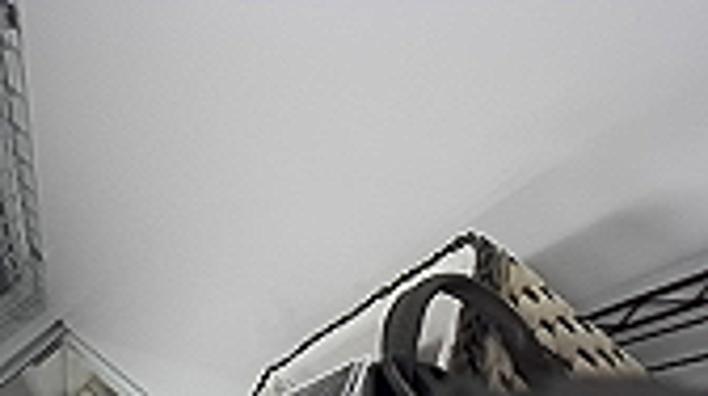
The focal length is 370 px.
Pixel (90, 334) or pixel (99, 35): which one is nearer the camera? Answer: pixel (99, 35)
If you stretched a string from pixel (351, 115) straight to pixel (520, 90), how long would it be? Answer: approximately 148 millimetres
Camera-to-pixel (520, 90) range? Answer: approximately 271 millimetres
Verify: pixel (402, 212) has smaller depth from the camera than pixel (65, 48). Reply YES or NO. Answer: YES
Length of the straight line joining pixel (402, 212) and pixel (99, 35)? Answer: approximately 437 millimetres
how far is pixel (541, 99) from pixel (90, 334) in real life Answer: approximately 1497 millimetres
